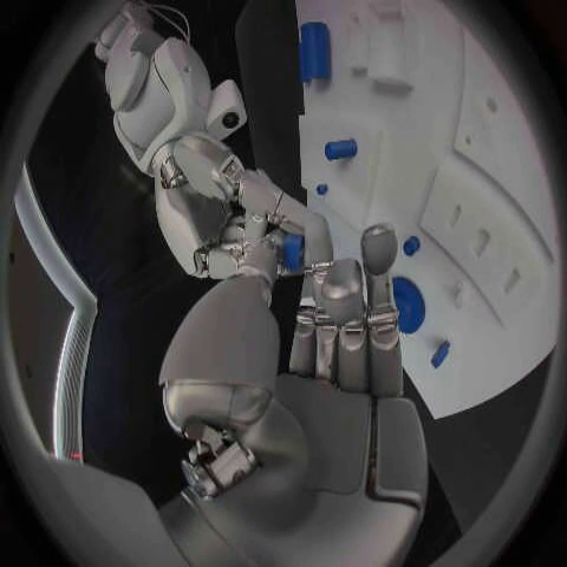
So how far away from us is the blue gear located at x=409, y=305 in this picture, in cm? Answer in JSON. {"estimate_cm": 15.2}
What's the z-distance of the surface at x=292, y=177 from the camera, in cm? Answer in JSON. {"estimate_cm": 35.4}
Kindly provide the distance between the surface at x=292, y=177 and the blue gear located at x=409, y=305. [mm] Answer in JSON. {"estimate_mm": 324}
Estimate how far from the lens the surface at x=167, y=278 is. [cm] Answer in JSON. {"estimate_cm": 95.4}
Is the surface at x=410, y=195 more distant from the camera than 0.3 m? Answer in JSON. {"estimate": false}
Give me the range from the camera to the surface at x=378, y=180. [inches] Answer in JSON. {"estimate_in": 6.0}
